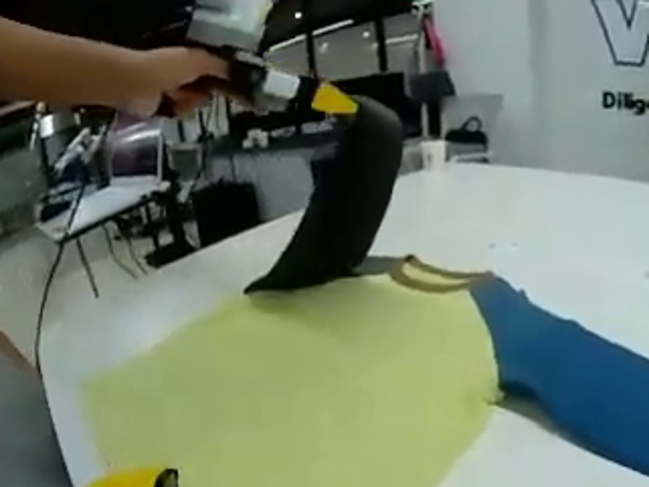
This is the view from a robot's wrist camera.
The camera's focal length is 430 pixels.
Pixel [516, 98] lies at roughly 230.4 cm from the camera.
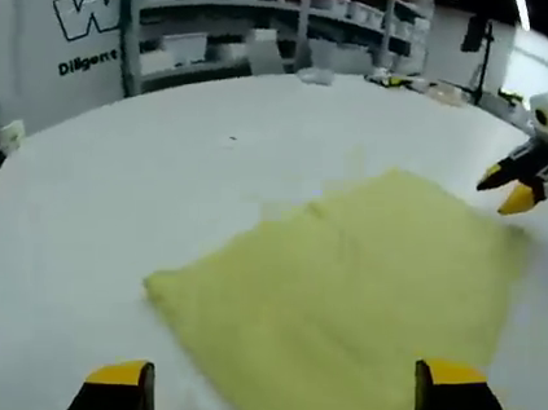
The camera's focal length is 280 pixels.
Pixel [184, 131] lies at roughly 47.9 cm from the camera.
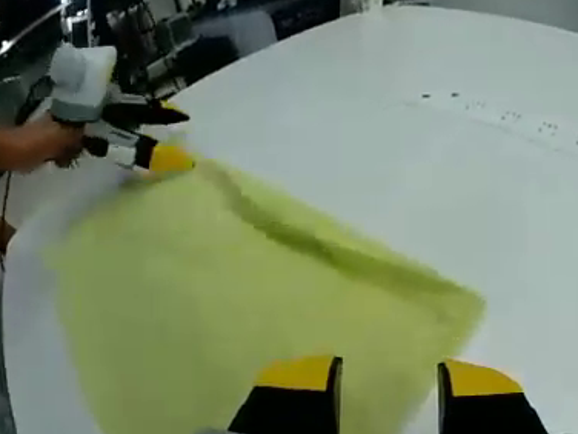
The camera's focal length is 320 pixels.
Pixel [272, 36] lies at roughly 190.2 cm from the camera.
